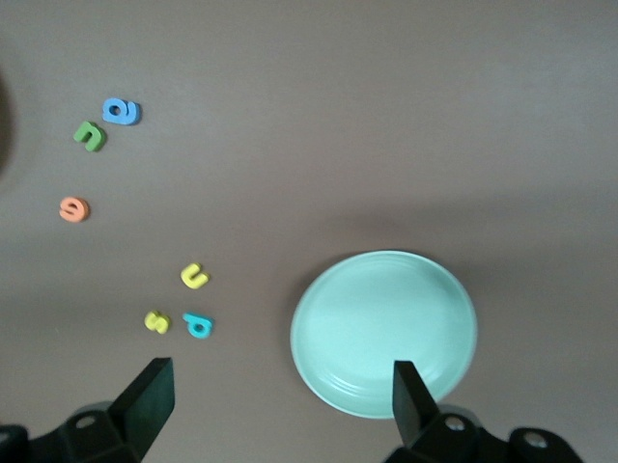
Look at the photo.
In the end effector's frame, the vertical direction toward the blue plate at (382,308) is down.
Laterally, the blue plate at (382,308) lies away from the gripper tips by 9 centimeters right.
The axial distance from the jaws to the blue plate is 25 centimeters.
